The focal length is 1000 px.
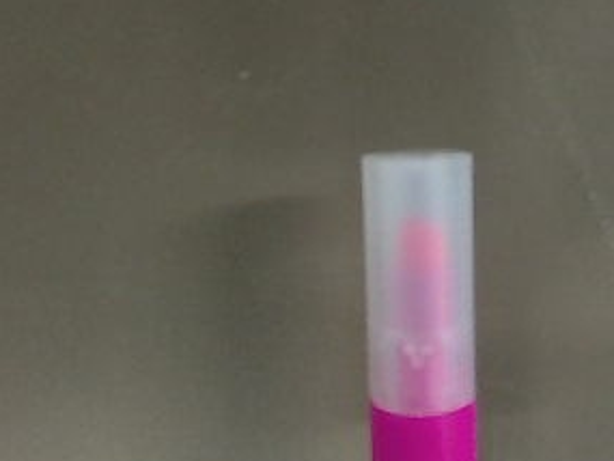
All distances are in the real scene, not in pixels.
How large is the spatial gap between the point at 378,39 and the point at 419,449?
6.5 cm

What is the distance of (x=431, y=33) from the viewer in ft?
0.530

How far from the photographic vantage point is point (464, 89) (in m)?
0.163

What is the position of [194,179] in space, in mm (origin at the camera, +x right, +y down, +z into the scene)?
(-18, -8, 166)

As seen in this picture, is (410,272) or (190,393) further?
(190,393)

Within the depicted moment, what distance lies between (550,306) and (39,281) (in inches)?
3.40

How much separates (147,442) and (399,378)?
54 millimetres

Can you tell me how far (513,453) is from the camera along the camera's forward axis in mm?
175

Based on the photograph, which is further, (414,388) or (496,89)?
(496,89)

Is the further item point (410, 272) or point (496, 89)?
point (496, 89)

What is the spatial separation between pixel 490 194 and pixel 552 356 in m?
0.031

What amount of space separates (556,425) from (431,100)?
0.061m

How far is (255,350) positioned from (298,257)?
1.8 cm

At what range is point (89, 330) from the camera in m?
0.170

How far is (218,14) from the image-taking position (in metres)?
0.161

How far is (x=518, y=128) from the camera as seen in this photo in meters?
0.164

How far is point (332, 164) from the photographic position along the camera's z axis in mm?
165

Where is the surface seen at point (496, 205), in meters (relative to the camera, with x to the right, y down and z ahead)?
(0.032, -0.004, 0.167)

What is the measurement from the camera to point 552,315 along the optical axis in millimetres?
170

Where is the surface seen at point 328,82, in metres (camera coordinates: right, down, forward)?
(0.004, -0.024, 0.163)

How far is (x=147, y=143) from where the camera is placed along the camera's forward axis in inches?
6.48
